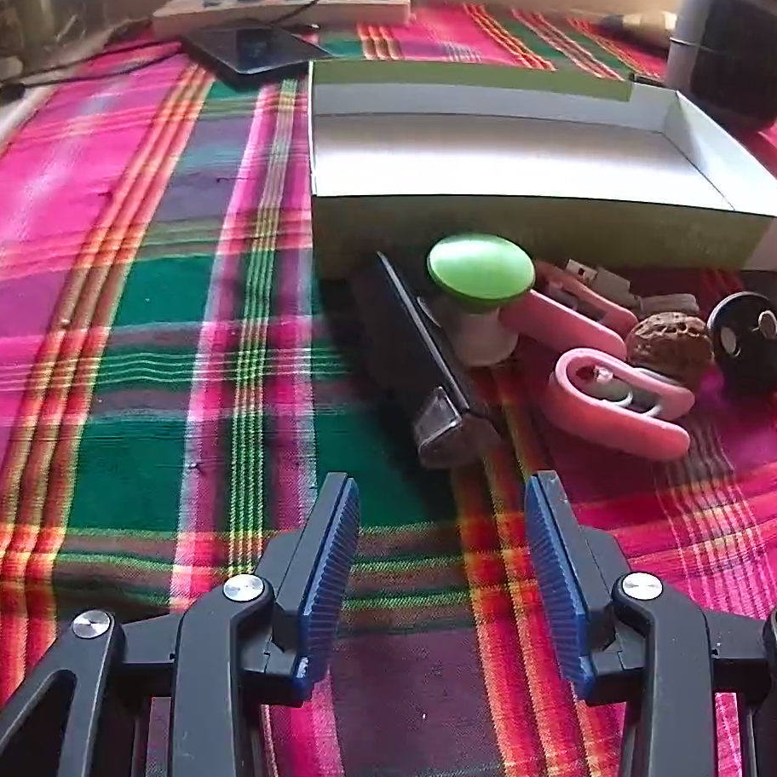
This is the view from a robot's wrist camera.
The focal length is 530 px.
* **grip width for the green-topped knob located at (486, 272):** 33 mm
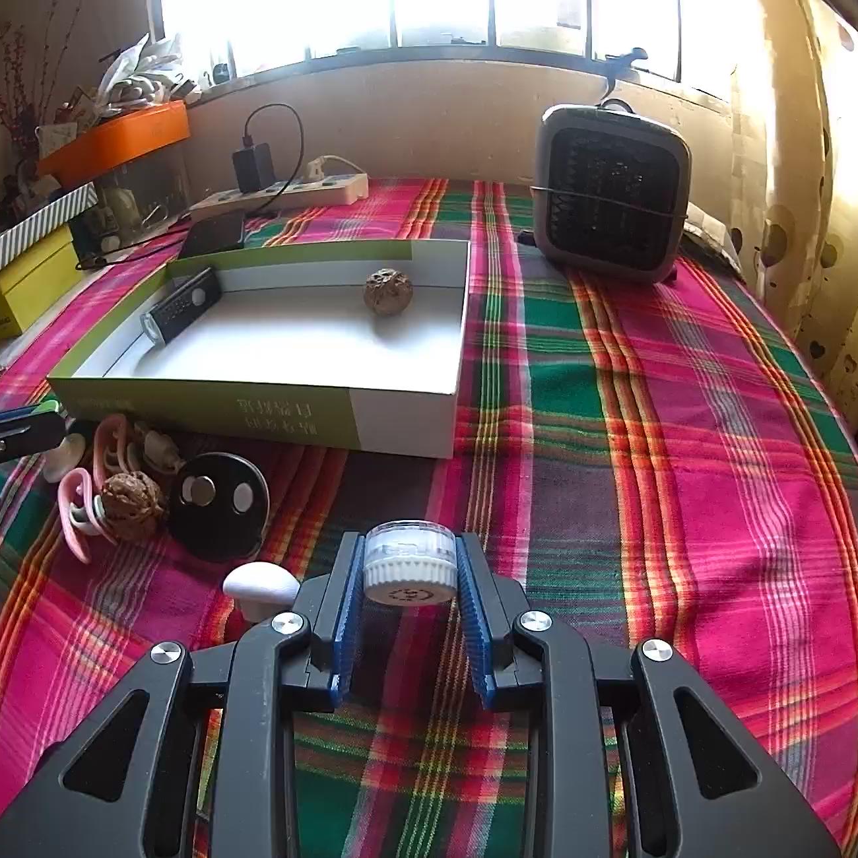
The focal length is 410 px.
* **grip width for the white cap located at (410, 558):** 25 mm
